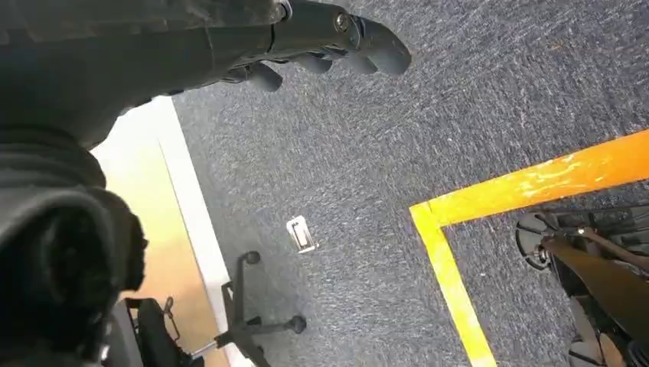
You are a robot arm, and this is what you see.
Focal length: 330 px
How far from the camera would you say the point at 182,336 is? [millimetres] Along the camera's viewing axis, the point at 182,336 is 720 mm out.
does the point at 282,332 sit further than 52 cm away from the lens yes
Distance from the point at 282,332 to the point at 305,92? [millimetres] The direct distance between the point at 305,92 and the point at 282,332 works out to 463 mm.
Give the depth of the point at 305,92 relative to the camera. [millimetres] The camera is separated from the point at 305,92 by 602 mm.
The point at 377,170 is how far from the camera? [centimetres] From the viewpoint of this photo, the point at 377,170 is 49.6 cm away.
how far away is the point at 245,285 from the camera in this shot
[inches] Measured from the camera, the point at 245,285 is 29.0 in away.
